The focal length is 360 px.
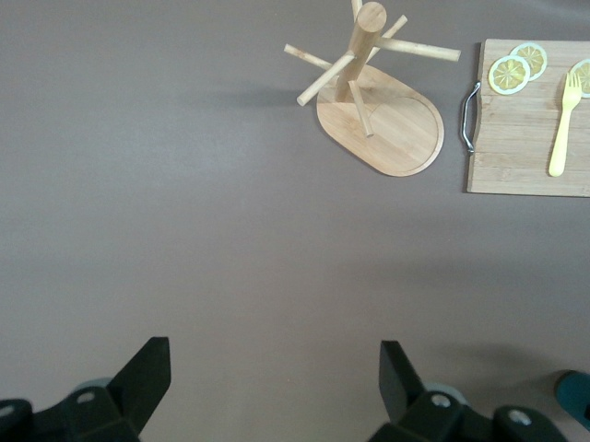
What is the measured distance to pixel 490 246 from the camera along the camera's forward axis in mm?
604

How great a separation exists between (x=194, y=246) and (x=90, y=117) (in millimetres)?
275

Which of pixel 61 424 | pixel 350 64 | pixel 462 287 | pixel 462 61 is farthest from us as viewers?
pixel 462 287

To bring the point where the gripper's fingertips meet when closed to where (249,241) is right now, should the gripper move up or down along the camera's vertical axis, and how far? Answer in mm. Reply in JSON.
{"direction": "up", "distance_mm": 33}

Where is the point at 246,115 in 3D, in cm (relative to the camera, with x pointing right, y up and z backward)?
(-8.4, 18.0, -58.6)

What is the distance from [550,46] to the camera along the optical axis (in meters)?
0.551

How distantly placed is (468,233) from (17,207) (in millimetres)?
777

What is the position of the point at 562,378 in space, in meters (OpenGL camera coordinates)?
(0.471, -0.272, -0.630)

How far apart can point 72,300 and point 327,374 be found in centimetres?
47.6

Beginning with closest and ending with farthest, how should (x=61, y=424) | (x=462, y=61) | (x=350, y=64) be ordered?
(x=61, y=424), (x=350, y=64), (x=462, y=61)

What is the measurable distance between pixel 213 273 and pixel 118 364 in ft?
0.820

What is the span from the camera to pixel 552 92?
1.835ft

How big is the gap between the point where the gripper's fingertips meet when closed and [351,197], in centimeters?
46.0

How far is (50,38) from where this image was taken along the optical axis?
0.576 m

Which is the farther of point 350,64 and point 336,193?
point 336,193

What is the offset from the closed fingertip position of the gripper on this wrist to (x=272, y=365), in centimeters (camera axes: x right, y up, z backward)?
(-3.5, -19.0, -47.6)

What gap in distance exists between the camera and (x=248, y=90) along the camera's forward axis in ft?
1.905

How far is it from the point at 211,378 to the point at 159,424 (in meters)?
0.139

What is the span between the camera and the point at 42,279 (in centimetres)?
62.9

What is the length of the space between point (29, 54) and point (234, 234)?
1.459 ft

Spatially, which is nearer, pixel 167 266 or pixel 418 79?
pixel 418 79

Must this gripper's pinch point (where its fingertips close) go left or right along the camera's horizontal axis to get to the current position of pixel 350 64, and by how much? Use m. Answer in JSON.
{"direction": "right", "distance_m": 0.068}

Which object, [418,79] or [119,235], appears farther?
[119,235]

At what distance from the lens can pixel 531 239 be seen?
0.601 meters

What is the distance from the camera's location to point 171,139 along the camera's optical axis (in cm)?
59.3

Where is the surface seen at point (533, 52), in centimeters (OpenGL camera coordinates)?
(36.5, 26.7, -55.0)

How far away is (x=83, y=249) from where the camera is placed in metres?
0.620
